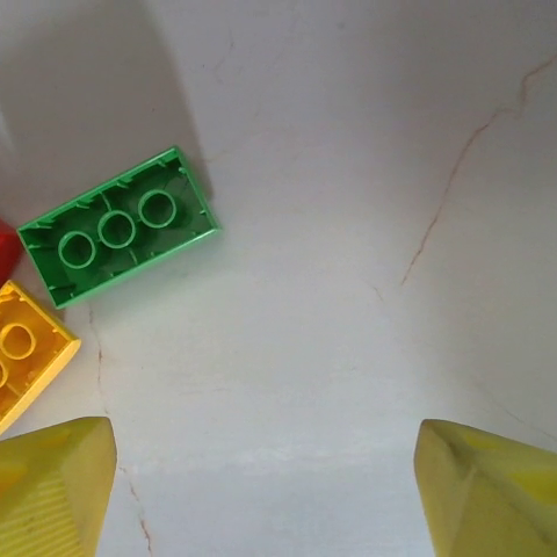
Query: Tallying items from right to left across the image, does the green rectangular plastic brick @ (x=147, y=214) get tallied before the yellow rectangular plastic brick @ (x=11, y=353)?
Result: yes
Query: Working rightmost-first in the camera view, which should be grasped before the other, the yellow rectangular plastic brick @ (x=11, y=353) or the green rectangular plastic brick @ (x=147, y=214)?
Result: the green rectangular plastic brick
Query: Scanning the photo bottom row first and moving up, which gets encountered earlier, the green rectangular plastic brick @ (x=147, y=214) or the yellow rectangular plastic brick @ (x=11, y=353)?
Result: the yellow rectangular plastic brick
